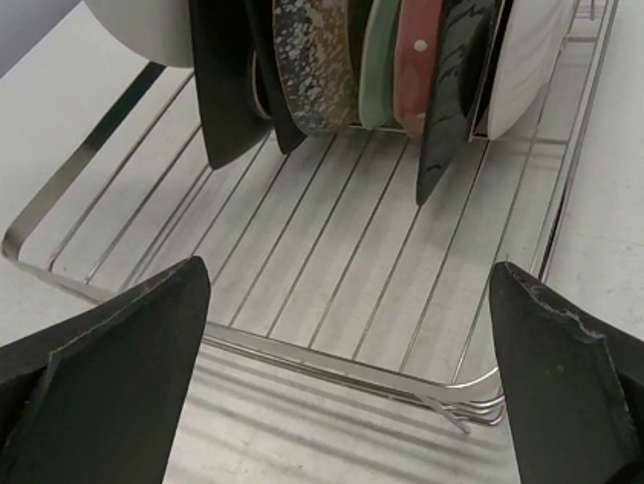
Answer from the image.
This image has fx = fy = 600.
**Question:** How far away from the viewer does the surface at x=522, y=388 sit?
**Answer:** 12 centimeters

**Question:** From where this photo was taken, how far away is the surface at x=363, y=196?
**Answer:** 45 centimeters

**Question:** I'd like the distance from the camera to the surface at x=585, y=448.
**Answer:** 9 centimeters

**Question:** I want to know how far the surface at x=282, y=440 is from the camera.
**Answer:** 36 centimeters

